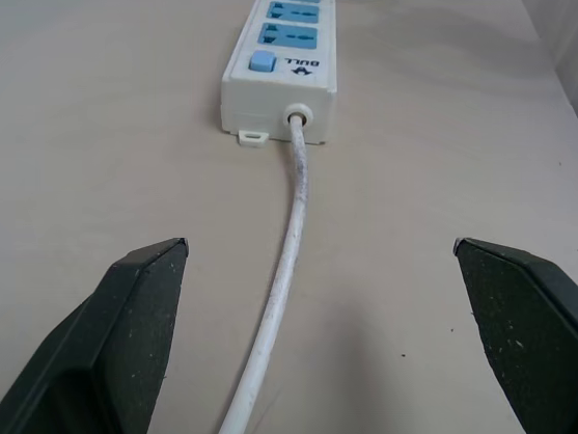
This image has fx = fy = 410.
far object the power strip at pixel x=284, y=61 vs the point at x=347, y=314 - The power strip at pixel x=284, y=61.
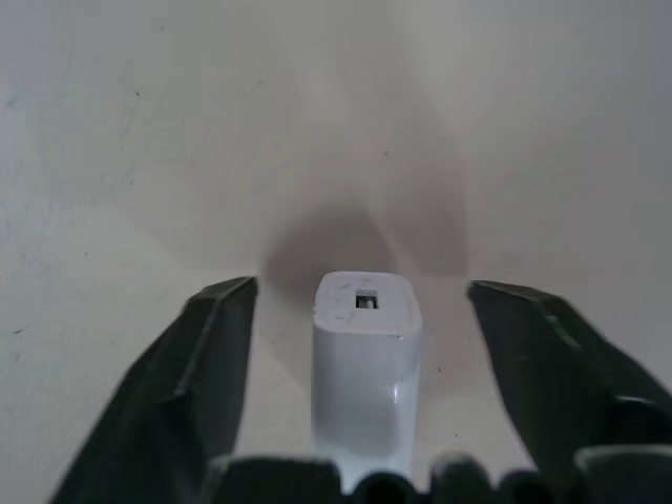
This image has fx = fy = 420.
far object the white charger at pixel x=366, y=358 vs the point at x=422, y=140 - The point at x=422, y=140.
